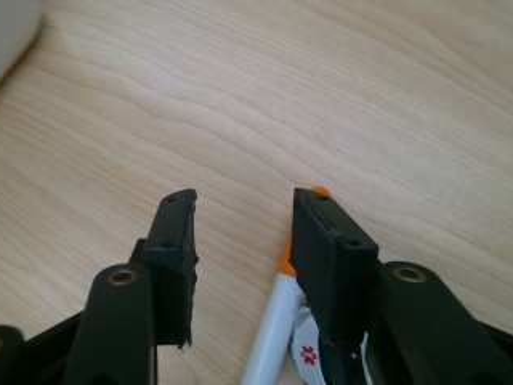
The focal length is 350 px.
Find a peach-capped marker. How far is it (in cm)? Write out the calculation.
Position in the image: (270, 348)
Edge pixels: (267, 310), (293, 318)
Apparent size = √((293 − 267)² + (318 − 310)²) = 27 px
Actual size ≈ 1.3 cm
Depth = focal length × actual size ÷ apparent size = 350 × 1.3 ÷ 27 = 16.9 cm
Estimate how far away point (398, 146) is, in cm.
19.1
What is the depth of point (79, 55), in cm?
21.3
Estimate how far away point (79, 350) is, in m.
0.052
